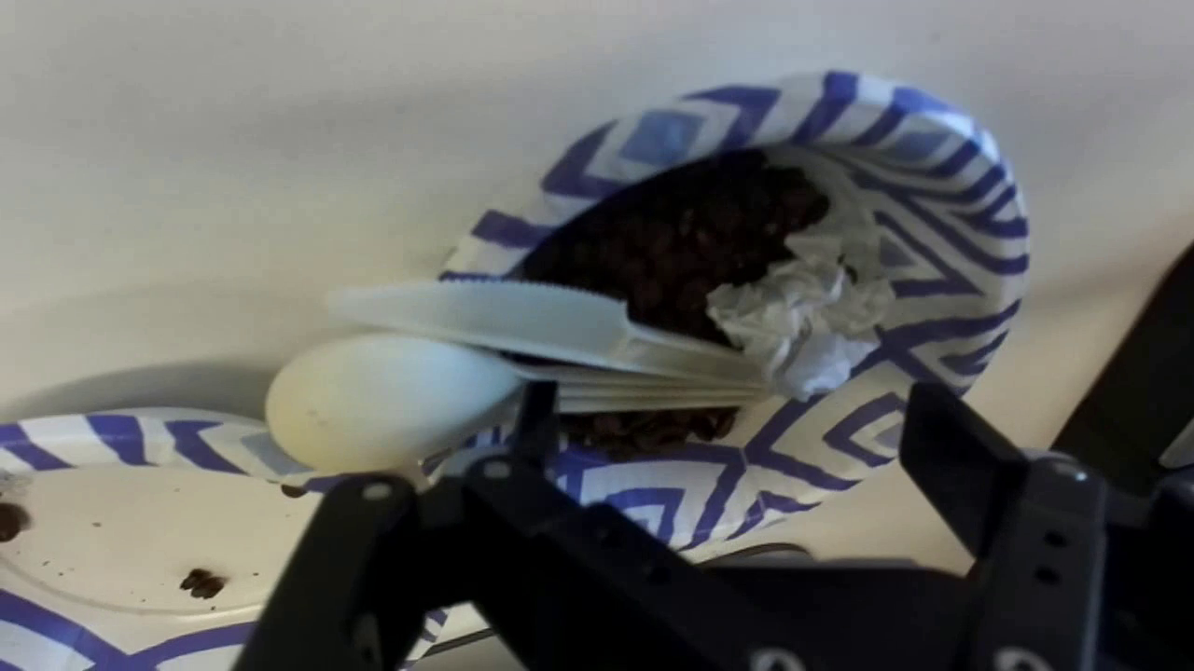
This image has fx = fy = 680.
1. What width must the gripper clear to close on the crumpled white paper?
approx. 1.5 in
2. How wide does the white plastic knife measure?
approx. 0.6 in
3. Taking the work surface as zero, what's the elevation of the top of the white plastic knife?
approx. 1.5 in
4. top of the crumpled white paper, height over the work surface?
approx. 1.4 in
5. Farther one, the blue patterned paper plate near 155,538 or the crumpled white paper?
the blue patterned paper plate
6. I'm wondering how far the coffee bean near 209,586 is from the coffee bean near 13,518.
approx. 2.3 in
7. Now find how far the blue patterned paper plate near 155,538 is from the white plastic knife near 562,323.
approx. 6.1 in
